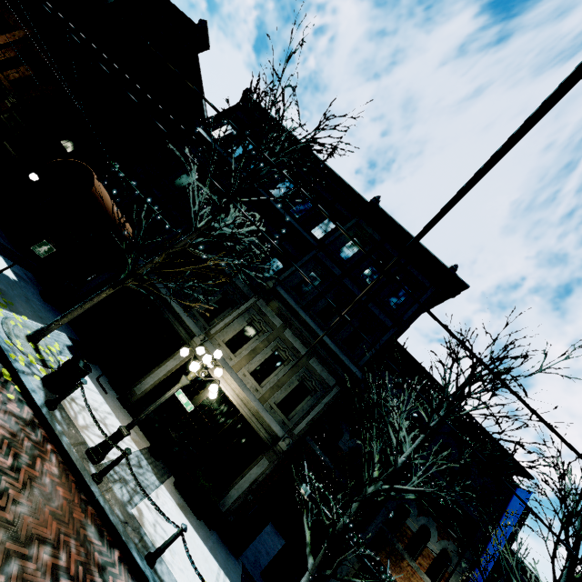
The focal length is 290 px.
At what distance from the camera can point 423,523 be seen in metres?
10.7

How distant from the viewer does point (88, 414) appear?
26.3 feet

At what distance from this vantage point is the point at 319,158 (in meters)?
15.7

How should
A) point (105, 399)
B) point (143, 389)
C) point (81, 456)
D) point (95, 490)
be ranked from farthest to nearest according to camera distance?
point (143, 389), point (105, 399), point (81, 456), point (95, 490)

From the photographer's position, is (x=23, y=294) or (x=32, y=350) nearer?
(x=32, y=350)

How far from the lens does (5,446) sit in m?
5.10

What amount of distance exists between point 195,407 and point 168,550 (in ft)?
14.8

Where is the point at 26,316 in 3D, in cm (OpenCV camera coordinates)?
(-817, 77, 900)

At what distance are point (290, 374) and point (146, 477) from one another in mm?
5642

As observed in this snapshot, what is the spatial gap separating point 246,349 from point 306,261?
4862mm

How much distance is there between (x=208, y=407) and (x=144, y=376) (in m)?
2.69

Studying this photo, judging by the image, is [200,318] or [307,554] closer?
[307,554]

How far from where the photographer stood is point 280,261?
14.0 m

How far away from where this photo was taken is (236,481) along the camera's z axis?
10.1 m

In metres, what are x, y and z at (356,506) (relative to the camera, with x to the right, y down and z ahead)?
(1.65, 5.42, 7.30)

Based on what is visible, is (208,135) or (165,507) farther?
(208,135)

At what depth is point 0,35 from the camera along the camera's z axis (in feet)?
54.3

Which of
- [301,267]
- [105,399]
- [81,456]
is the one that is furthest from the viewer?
[301,267]

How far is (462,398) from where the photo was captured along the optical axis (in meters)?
7.34

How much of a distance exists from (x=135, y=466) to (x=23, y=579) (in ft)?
15.2

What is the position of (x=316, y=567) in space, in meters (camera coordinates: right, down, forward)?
(0.57, 6.36, 6.68)

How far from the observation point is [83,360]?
7656 millimetres

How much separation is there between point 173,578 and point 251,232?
12156 mm
